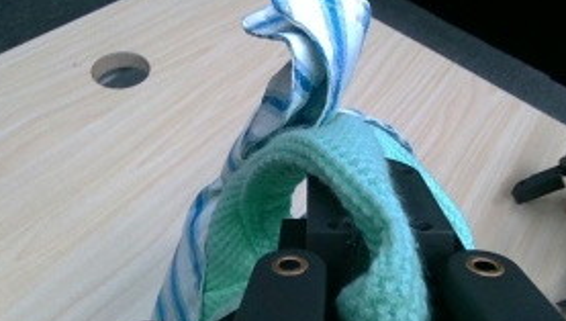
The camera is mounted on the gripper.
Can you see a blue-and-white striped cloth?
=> yep
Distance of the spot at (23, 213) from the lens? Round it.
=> approximately 12 inches
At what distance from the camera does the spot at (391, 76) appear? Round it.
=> approximately 17 inches
